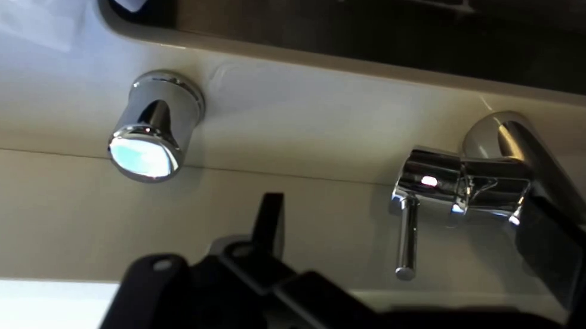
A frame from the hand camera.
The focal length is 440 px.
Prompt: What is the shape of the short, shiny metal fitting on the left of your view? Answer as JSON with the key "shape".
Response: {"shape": "cylinder"}

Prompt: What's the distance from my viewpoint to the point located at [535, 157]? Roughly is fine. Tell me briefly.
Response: Close to 286 mm.

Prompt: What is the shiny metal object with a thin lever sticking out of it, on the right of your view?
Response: It is a chrome tap.

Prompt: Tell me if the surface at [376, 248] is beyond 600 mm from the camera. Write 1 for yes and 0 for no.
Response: 0

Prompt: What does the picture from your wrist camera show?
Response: It shows a pale sink edge seen from above, with a chrome tap on the right, a round chrome fitting on the left, and dark gripper parts at the bottom.

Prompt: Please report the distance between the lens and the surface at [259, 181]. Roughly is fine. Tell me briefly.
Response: 336 mm, roughly.

